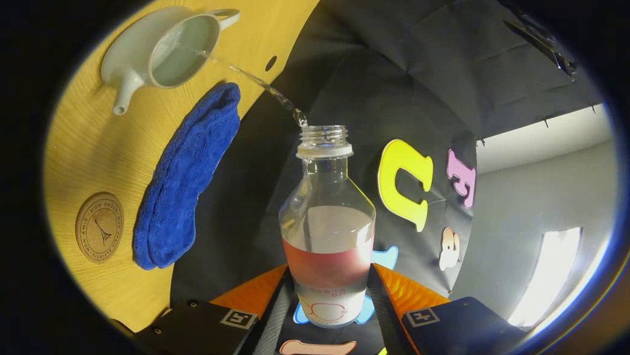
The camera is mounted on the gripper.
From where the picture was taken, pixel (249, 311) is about 7.2 cm away.
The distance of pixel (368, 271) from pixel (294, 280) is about 5.3 cm.
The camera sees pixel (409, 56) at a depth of 56.2 cm.
